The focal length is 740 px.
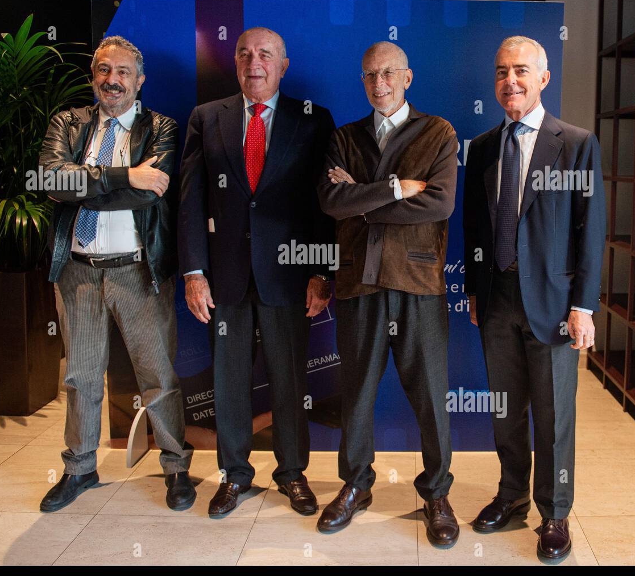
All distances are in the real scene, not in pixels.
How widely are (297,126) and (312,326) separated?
1.14 meters

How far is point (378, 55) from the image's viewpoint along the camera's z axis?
9.00 ft

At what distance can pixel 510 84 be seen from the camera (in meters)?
2.66

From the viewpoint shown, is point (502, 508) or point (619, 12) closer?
point (502, 508)

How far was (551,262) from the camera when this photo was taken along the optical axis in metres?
2.63

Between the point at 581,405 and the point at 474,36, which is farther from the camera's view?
the point at 581,405

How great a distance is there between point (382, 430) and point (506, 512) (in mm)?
964

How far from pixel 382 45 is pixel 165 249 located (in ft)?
3.94

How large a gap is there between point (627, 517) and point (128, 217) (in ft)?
7.87

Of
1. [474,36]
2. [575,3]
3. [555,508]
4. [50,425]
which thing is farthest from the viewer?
[575,3]

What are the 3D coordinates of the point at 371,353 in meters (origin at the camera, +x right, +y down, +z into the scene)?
(0.21, 0.25, 2.86)

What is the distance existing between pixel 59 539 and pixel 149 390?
68 cm

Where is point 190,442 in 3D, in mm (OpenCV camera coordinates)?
(-656, 798, 3812)

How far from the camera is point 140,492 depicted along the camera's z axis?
3325 millimetres

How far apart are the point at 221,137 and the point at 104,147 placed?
52 cm

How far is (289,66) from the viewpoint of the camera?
3472 millimetres

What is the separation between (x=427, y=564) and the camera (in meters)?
2.69

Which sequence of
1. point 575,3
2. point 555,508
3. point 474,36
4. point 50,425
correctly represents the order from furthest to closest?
point 575,3, point 50,425, point 474,36, point 555,508

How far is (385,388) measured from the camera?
3784 mm

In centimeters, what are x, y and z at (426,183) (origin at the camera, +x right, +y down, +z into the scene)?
(40, -39, 272)

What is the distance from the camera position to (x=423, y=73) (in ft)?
11.5

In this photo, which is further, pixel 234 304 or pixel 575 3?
pixel 575 3
